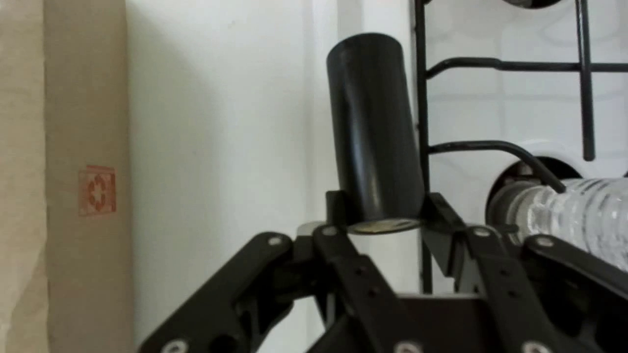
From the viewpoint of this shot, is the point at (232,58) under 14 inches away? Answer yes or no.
yes
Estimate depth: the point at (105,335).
6.4 inches
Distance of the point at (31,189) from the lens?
4.8 inches
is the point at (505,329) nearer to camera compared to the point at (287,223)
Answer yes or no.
yes
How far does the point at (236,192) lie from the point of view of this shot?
8.3 inches
